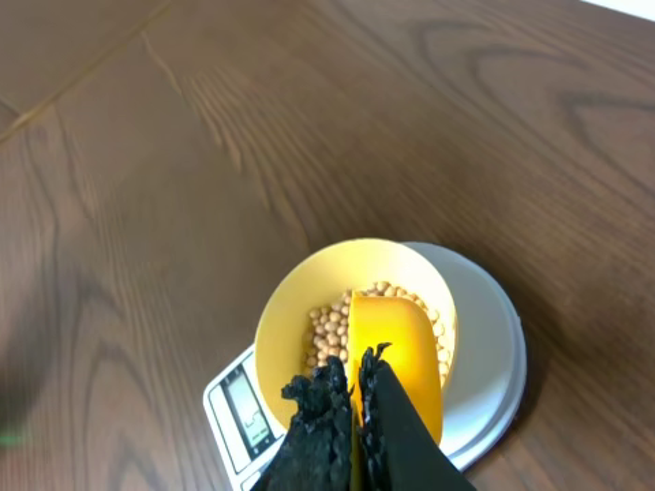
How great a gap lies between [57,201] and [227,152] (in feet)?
0.919

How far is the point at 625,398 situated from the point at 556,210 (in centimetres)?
13.2

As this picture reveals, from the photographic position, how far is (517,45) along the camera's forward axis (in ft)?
1.333

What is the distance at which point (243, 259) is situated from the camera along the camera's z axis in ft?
1.367

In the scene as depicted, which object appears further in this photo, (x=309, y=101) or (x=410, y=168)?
(x=309, y=101)

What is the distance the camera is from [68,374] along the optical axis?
0.439 meters

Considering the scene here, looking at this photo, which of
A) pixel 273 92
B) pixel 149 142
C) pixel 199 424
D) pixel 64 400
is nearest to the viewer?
pixel 199 424

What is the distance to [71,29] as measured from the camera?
2.483ft

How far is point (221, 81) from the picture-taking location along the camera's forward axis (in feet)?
1.946

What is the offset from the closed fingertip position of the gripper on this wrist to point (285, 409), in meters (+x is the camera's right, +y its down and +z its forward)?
(-0.026, 0.056, 0.150)

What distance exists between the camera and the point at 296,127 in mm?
479

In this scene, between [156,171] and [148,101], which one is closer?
[156,171]

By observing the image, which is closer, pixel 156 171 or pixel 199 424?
pixel 199 424

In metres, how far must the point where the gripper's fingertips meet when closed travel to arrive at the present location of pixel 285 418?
0.159

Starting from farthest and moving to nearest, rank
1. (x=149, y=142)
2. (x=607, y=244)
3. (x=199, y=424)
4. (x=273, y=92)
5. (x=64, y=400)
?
(x=149, y=142), (x=273, y=92), (x=64, y=400), (x=199, y=424), (x=607, y=244)

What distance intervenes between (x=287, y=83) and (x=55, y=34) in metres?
0.494

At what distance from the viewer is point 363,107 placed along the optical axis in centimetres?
45.2

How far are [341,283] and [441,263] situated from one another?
6.6 centimetres

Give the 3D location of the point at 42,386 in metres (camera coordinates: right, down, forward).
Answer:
(-0.282, 0.140, 0.446)

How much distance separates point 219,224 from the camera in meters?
0.454

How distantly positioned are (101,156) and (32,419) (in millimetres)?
354

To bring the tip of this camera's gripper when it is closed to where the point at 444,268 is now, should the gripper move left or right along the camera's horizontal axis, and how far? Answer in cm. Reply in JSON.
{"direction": "right", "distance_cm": 7.2}

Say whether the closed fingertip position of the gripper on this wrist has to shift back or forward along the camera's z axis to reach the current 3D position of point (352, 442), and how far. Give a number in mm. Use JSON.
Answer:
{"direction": "back", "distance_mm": 27}

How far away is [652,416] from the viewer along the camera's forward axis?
23.3 cm

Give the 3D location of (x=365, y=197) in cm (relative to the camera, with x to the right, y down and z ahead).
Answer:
(3.4, -4.3, 39.2)

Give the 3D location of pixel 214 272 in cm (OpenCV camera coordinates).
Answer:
(-10.6, 2.5, 42.4)

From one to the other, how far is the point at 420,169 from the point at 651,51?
0.204 metres
